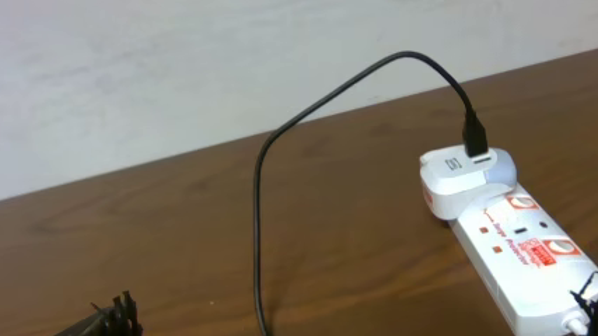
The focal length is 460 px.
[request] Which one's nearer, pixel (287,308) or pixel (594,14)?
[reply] Pixel (287,308)
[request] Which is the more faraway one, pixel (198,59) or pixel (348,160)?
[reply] Pixel (198,59)
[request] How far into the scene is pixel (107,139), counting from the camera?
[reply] 63.5 centimeters
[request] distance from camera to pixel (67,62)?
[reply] 58.5 centimeters
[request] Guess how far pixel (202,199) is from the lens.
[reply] 52.1 centimeters
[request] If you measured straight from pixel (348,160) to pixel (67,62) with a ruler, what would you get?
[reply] 36.2 centimeters
